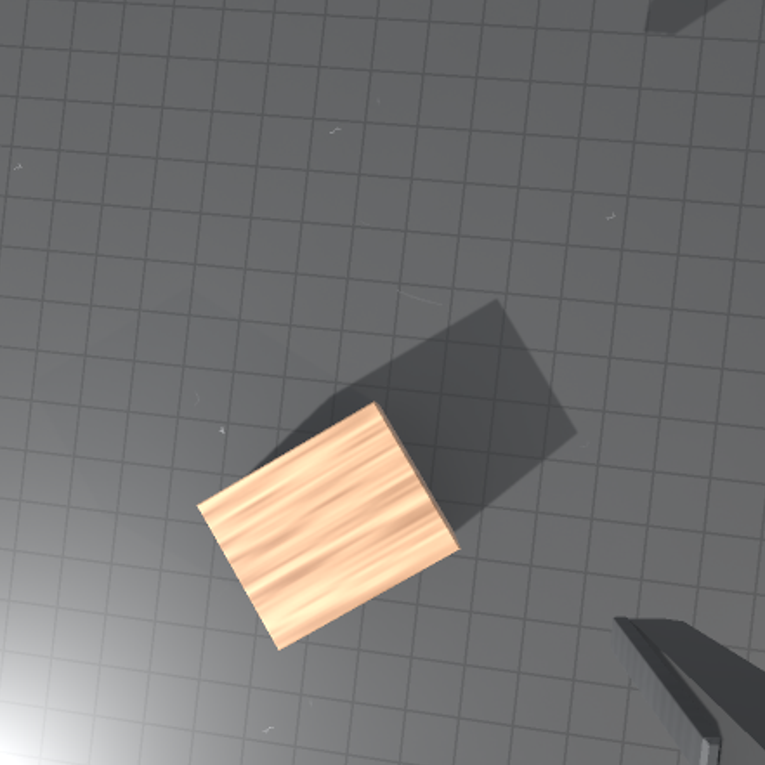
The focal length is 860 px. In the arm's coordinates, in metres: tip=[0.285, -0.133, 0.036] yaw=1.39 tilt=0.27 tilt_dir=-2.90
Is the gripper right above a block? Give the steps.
Block: pixel (328, 526)
Going straight down, the gripper lands at: (315, 540)
Error right in the picture ≈ 0.003 m
Error up in the picture ≈ 0.004 m
Picture right, in the arm's axes = (cos(yaw), sin(yaw)) = (cos(1.39), sin(1.39)) = (0.180, 0.984)
Picture up, in the arm's axes = (-sin(yaw), cos(yaw)) = (-0.984, 0.180)
Move = error right × picture right + error up × picture up = 0.003 × (0.180, 0.984) + 0.004 × (-0.984, 0.180) = (-0.003, 0.004) m
Goal = tip + move = (0.285, -0.133) + (-0.003, 0.004) = (0.282, -0.129) m
Length of the move = √((-0.003)² + 0.004²) = 0.005 m
Lined up (within 0.02 m)? 0.005 < 0.02, so yes
